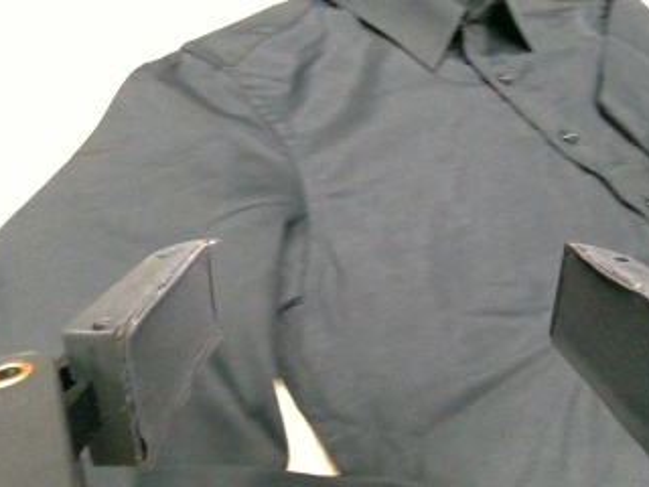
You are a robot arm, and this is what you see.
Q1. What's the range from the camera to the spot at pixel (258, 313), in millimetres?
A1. 181 millimetres

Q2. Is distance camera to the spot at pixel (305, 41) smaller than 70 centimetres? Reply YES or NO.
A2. YES

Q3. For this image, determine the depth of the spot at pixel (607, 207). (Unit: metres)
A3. 0.251 metres

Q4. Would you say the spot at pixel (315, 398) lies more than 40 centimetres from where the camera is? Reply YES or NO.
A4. NO

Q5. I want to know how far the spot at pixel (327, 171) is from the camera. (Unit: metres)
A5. 0.247 metres

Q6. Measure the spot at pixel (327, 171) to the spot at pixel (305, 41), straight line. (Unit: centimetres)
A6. 12.7 centimetres

